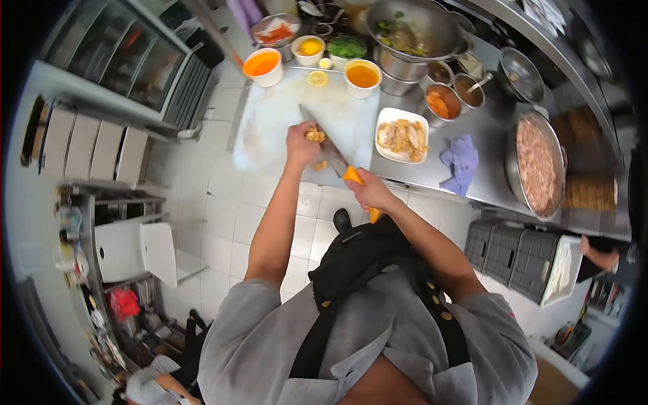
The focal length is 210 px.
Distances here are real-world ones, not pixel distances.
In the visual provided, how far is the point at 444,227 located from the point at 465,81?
1.122 m

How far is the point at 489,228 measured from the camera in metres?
1.107

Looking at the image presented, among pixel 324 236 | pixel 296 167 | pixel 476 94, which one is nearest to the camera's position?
pixel 296 167

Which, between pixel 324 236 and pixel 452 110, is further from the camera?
pixel 324 236

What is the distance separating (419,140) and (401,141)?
0.053 metres

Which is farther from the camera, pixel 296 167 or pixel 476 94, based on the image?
pixel 476 94

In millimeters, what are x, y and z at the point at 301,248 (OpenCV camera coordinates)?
(-164, 346, 1388)

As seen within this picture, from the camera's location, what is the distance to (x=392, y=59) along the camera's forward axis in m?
0.440

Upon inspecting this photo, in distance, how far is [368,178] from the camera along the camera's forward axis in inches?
18.32

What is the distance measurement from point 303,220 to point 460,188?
1049mm

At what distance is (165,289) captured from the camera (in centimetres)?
140.1

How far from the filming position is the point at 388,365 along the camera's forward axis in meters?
0.154

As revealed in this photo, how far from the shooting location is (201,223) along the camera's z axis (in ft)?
4.732

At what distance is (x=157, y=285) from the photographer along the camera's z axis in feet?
4.415

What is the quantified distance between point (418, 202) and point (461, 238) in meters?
0.463

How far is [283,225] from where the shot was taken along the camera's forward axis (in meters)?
0.406

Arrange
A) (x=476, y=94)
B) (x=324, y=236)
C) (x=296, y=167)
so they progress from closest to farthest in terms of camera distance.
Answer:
(x=296, y=167), (x=476, y=94), (x=324, y=236)

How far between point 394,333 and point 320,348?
0.280 feet

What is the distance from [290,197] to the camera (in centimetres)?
42.2

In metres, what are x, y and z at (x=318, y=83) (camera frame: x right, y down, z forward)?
(-0.022, -0.331, 0.546)

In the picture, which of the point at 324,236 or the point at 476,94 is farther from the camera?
the point at 324,236

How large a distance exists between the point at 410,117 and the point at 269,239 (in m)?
0.492

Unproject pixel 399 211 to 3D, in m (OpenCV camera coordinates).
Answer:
(0.153, 0.031, 0.415)
